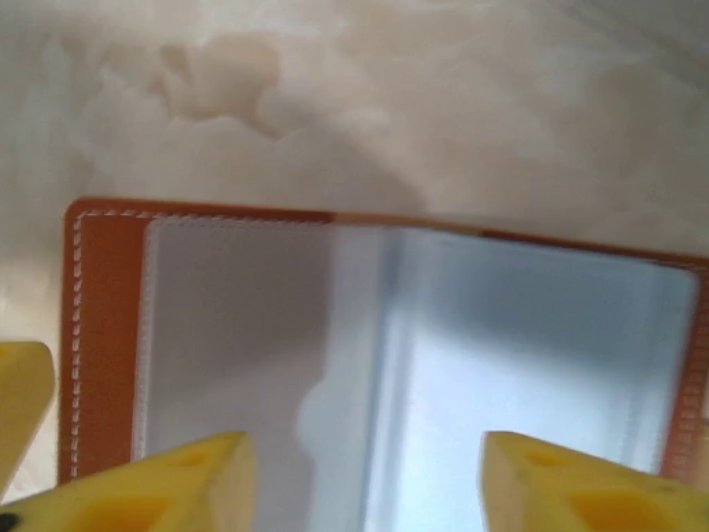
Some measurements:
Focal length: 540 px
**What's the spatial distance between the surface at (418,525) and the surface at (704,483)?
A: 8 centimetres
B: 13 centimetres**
A

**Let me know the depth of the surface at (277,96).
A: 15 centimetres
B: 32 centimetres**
A

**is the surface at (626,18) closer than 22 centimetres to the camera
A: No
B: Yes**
B

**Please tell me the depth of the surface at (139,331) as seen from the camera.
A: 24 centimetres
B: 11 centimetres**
B

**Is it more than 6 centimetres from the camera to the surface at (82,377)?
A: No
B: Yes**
B

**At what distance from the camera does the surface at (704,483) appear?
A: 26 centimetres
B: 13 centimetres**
B

